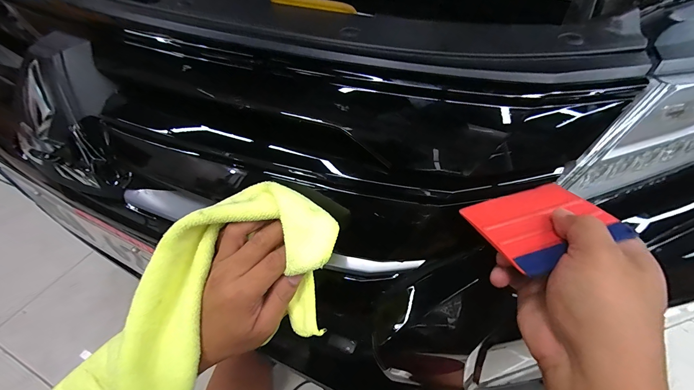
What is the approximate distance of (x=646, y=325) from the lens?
0.508ft

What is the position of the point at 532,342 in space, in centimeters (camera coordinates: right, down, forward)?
(12.2, 9.7, 19.2)

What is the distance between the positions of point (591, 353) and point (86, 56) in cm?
50.1

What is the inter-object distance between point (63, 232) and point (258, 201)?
5.627ft

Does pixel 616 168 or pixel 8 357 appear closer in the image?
pixel 616 168

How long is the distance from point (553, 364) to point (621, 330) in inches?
1.73

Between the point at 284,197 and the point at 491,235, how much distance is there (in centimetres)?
16.6

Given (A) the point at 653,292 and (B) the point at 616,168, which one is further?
(B) the point at 616,168

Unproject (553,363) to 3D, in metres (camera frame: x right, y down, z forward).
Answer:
(0.125, 0.102, 0.177)

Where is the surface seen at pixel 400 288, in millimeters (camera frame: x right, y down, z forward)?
(53, 92, 291)

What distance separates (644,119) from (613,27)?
91mm

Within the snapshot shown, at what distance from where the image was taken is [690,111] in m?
0.25

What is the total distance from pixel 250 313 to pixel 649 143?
0.38 meters

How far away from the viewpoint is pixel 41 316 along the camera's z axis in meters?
1.21

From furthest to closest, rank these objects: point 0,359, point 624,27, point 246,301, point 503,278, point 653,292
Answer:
point 0,359 > point 624,27 > point 246,301 > point 503,278 > point 653,292

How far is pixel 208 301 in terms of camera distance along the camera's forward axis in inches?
9.74

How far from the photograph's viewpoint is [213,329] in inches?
9.64

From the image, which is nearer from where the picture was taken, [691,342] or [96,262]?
[691,342]

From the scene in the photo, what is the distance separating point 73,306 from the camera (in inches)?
49.50

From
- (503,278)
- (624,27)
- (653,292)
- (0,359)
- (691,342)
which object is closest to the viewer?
(653,292)

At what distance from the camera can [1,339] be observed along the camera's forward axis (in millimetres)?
1154

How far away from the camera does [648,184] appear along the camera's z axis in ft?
0.99

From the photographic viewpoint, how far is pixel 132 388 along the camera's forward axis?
24.1cm
